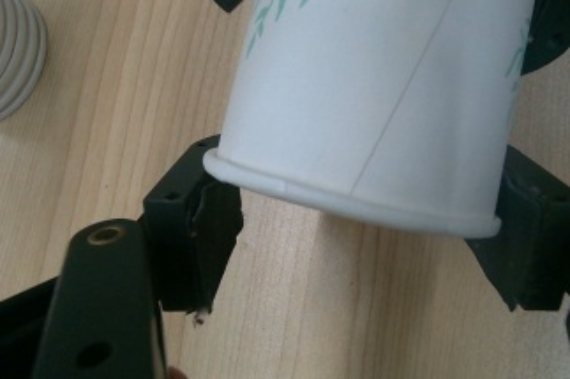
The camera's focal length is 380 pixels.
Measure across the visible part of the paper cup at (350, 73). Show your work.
Physical span ≈ 4.9 cm
Edges: (242, 57), (513, 99)
Span in the image = √((513 − 242)² + (99 − 57)²) = 274 px
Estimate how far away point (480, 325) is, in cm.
12.3
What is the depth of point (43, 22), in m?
0.192
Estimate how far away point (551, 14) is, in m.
0.067
